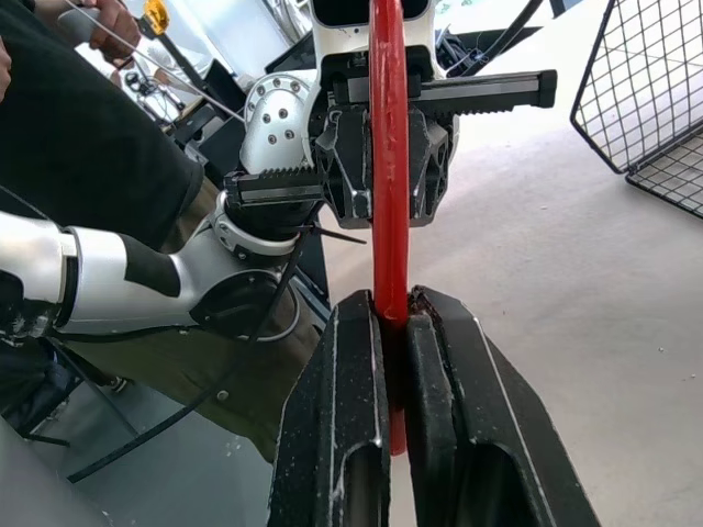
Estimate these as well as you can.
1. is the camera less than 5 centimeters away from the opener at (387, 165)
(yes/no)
No.
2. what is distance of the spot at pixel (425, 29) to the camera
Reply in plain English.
In this image, the depth of the spot at pixel (425, 29) is roughly 16.0 centimeters.
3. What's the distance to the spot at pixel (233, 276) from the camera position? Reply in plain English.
The z-distance from the camera to the spot at pixel (233, 276) is 30.6 centimeters.
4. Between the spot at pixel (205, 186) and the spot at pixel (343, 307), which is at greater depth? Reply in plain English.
Looking at the spot at pixel (205, 186) and the spot at pixel (343, 307), the one further back is the spot at pixel (205, 186).
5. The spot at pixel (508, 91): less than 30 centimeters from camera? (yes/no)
Yes.
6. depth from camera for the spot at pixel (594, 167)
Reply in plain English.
The range from the camera to the spot at pixel (594, 167) is 34.9 centimeters.
